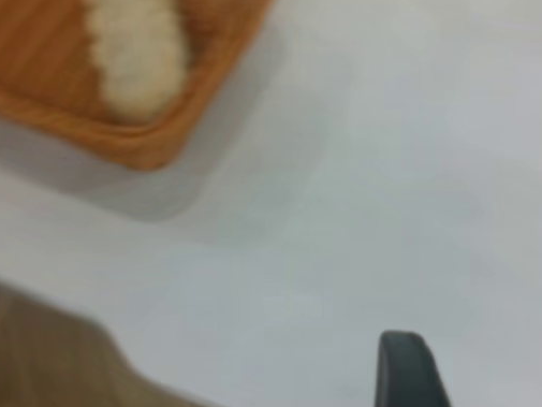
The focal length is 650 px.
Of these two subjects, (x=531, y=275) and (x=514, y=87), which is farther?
(x=514, y=87)

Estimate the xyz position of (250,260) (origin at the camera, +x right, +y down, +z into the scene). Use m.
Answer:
(-0.014, 0.039, 0.439)

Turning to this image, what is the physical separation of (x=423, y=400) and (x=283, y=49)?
1.482ft

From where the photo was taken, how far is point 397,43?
535mm

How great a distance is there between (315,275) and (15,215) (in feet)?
0.678

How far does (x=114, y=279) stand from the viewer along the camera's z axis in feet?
1.399

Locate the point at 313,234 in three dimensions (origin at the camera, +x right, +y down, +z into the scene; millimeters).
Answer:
(30, 22, 451)

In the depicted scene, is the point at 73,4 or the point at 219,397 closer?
the point at 219,397

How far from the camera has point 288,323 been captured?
422 mm

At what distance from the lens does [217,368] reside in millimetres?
405

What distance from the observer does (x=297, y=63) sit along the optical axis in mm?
518

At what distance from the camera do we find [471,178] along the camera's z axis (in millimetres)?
481

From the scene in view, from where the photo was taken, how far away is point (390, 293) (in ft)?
1.430

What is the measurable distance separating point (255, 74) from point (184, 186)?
11.2cm

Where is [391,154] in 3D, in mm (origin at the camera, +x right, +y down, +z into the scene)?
(89, -37, 486)

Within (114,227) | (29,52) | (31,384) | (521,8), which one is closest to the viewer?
(114,227)

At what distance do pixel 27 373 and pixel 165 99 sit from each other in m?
0.904

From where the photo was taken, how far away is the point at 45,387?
1.156 m

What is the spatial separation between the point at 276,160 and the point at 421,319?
0.494ft

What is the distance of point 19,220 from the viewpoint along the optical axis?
441mm

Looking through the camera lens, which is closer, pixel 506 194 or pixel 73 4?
pixel 506 194

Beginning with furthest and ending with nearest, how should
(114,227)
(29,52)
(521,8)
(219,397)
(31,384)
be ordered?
1. (31,384)
2. (521,8)
3. (29,52)
4. (114,227)
5. (219,397)

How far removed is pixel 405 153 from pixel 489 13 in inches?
6.37
